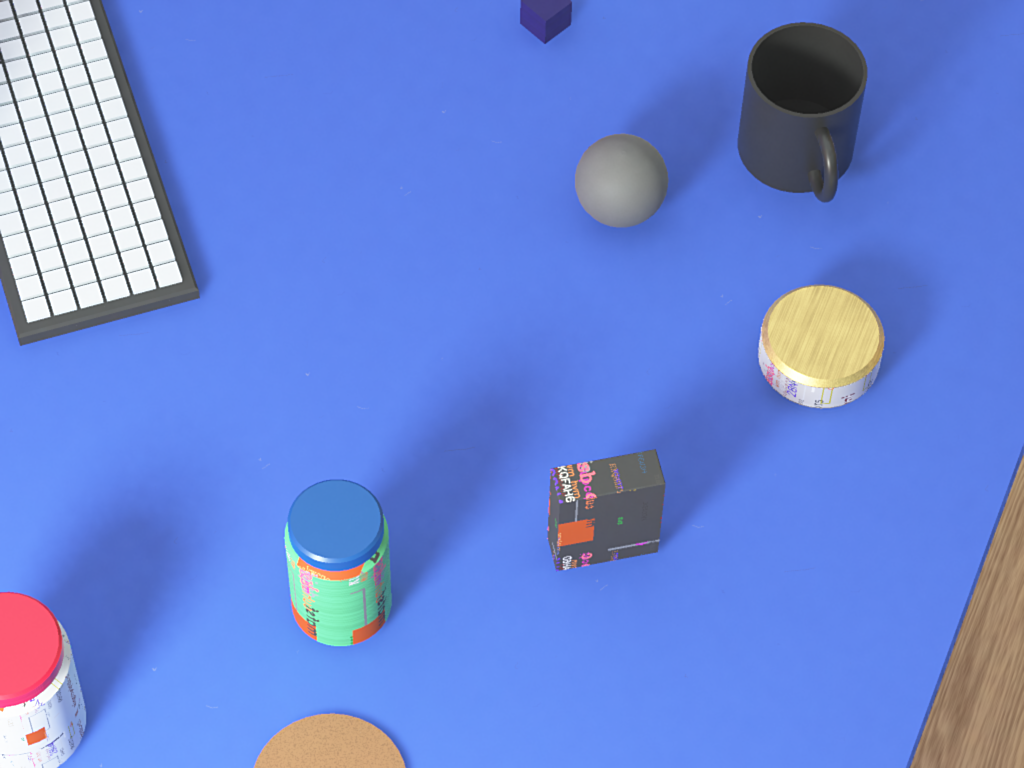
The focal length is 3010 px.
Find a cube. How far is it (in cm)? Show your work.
Pixel: (545, 17)
Opposite edges: (520, 22), (570, 22)
Apparent size = 570 - 520 = 50 px
Actual size ≈ 3.7 cm
Distance from the camera = focal length · actual size / apparent size = 3010 · 3.7 / 50 = 222.7 cm
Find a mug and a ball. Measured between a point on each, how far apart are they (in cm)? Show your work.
Mug: at (802, 86), depth ≈ 220.6 cm
Ball: at (621, 180), depth ≈ 210.9 cm
Difference across the image ≈ 15.6 cm
Depth difference = 220.6 - 210.9 = 9.7 cm
Total distance = √(difference across the image² + depth difference²) = √(15.6² + 9.7²) = 18.4 cm
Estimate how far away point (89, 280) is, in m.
2.11
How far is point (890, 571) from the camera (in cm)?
201.6
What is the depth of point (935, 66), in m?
2.24
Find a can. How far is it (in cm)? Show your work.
Pixel: (821, 346)
Opposite edges: (807, 406), (833, 286)
Apparent size = √((833 - 807)² + (406 - 286)²) = 123 px
Actual size ≈ 8.8 cm
Distance from the camera = focal length · actual size / apparent size = 3010 · 8.8 / 123 = 215.3 cm
